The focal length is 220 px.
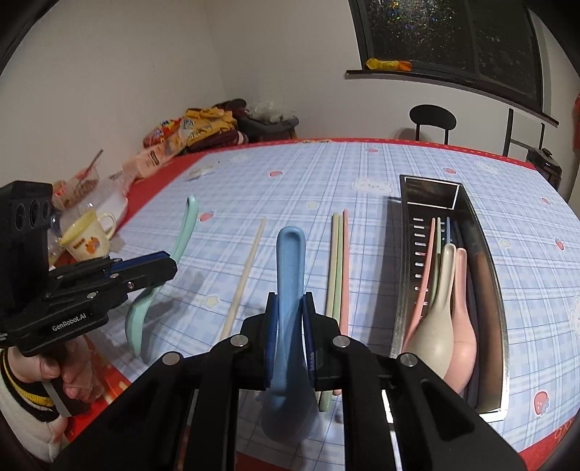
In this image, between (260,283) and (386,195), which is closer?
(260,283)

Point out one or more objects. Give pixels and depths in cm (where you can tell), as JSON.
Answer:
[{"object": "steel utensil tray", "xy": [487, 275]}, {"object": "blue spoon", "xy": [290, 261], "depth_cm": 11.4}, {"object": "pink spoon", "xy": [464, 319], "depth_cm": 13.6}, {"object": "green spoon", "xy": [184, 231], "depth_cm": 16.1}, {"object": "single beige chopstick", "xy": [246, 275], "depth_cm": 24.2}, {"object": "yellow mug", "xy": [87, 238]}]

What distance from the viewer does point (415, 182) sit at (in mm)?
262

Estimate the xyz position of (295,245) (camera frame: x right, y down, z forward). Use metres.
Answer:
(0.004, 0.002, 0.115)

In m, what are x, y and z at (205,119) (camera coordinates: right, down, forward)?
(-0.405, -0.596, 0.923)

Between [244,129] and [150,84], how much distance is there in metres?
0.531

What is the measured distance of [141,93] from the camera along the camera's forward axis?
0.635 meters

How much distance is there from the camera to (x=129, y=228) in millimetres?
395

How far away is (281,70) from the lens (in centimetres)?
100.2

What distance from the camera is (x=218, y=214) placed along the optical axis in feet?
1.159

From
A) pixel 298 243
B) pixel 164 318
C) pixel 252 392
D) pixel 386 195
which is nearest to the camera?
pixel 298 243

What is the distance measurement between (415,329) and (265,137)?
1.101 m

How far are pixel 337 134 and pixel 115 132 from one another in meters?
1.147

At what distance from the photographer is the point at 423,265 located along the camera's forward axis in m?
0.205

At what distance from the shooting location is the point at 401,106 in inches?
37.47

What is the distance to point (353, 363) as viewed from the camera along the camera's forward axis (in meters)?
0.065

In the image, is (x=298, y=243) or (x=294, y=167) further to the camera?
(x=294, y=167)

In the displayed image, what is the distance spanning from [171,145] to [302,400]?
35.79 inches
